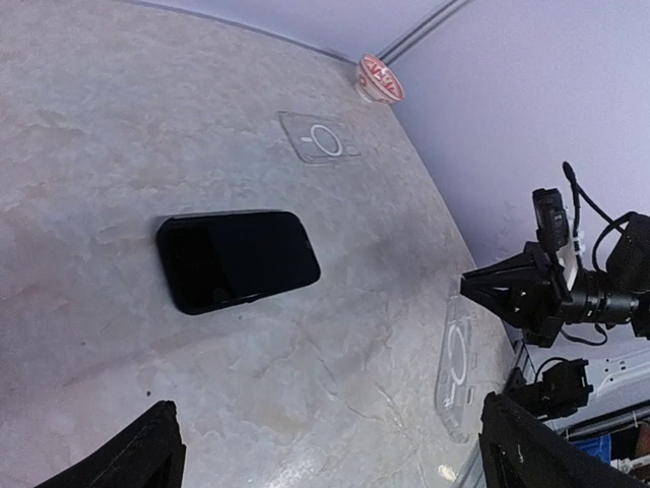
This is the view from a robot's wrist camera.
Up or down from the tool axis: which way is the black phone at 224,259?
Down.
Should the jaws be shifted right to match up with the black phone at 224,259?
No.
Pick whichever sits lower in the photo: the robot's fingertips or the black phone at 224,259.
The robot's fingertips.
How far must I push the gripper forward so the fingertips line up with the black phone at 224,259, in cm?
18.2 centimetres.
